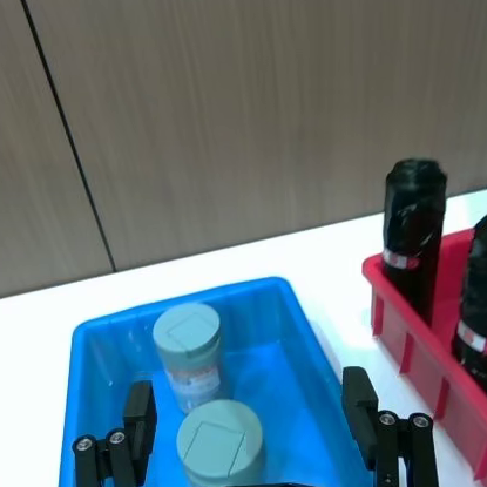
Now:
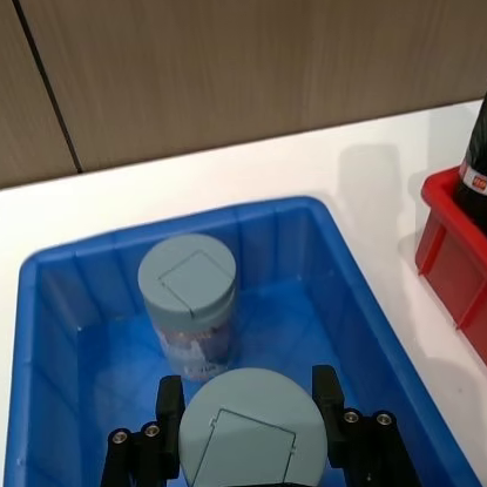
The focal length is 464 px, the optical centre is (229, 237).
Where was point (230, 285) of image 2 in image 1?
[215, 334]
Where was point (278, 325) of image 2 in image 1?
[262, 376]
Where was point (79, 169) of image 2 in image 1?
[114, 269]
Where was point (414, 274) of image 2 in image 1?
[371, 335]
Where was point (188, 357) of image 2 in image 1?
[189, 392]
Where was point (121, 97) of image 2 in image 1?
[146, 214]
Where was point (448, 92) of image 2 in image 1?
hidden
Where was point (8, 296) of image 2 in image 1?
[59, 363]
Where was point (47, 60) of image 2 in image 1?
[94, 191]
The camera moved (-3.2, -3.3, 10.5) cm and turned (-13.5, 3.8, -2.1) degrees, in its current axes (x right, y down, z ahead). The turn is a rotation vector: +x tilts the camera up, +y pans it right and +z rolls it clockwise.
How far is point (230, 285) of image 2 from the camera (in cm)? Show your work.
In image 1: (215, 334)
Lens distortion: small
With the camera's turn undone = (215, 334) rotated by (13.5, -3.8, 2.1) degrees = (183, 222)
Parallax in y = 222 - 285 = -63 px
Pixels from centre = 222 - 237 = -15 px
Depth = (focal length × move down - pixels from centre × move ahead) / parallax = (464 × (-3.3) - (-15) × 10.5) / (-63) = (-1531.2 - (-157.5)) / (-63) = -1373.7 / (-63) = 21.8 cm
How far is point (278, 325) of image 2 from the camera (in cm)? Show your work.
In image 1: (262, 376)
Lens distortion: small
With the camera's turn undone = (262, 376) rotated by (13.5, -3.8, 2.1) degrees = (227, 263)
Parallax in y = 263 - 325 = -62 px
Pixels from centre = 263 - 237 = 26 px
Depth = (focal length × move down - pixels from centre × move ahead) / parallax = (464 × (-3.3) - 26 × 10.5) / (-62) = (-1531.2 - 273) / (-62) = -1804.2 / (-62) = 29.1 cm
